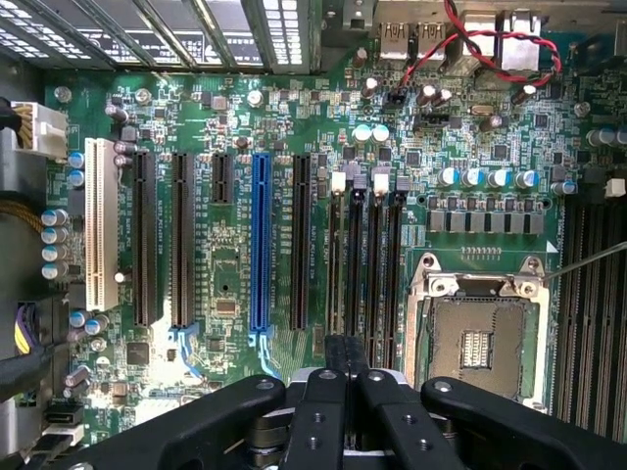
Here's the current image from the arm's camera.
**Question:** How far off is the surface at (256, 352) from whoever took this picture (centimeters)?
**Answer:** It's about 21.0 cm away.

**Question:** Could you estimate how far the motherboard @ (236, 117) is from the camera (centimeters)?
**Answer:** Somewhere near 20.2 cm.

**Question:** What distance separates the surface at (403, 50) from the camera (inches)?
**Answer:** The surface at (403, 50) sits about 7.2 in away.

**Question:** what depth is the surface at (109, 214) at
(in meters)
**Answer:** Approximately 0.197 m.

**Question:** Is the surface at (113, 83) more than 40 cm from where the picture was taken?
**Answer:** no

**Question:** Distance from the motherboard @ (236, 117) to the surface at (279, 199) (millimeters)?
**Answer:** Approximately 48 mm.

